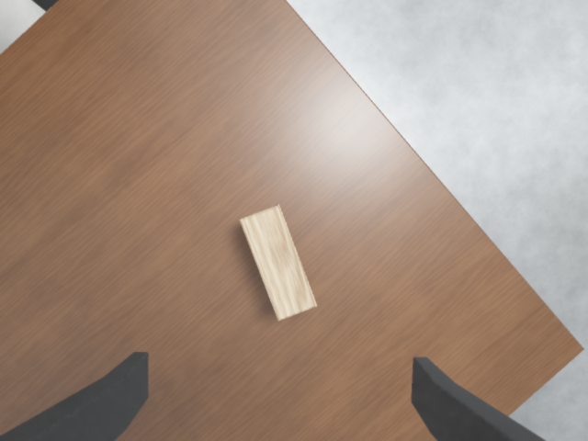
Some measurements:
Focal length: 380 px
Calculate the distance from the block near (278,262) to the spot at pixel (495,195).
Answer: 90.2 cm
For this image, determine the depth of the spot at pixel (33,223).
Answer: 33.5 cm
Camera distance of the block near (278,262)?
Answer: 29.5 cm
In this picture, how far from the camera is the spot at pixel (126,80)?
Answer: 33.0 cm
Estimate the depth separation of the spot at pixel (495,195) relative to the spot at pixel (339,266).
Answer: 65.7 cm
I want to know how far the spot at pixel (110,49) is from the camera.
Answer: 32.8 cm
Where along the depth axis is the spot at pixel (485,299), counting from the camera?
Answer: 35.6 cm
